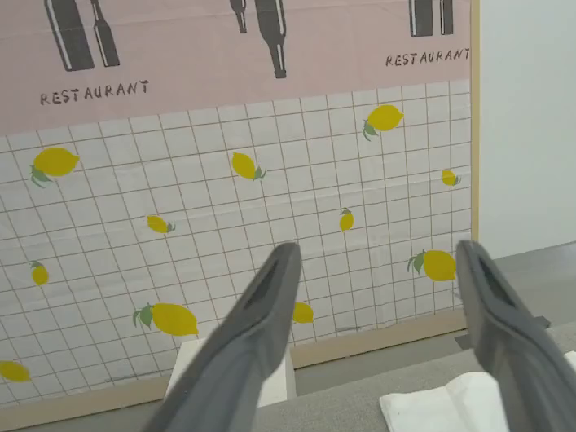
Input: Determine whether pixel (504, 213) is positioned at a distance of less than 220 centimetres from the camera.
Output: Yep.
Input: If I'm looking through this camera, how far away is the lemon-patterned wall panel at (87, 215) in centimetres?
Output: From the lens, the lemon-patterned wall panel at (87, 215) is about 81.3 centimetres away.
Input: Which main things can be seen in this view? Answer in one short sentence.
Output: There is a decorated upright panel, a white box-like object, a folded white cloth-like item, a grey surface and two dark gripper fingers.
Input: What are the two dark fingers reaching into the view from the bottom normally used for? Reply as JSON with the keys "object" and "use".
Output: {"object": "gripper fingers", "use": "grasping and holding objects"}
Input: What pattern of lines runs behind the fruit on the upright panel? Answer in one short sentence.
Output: Thin brown lines form a grid of squares on a white background.
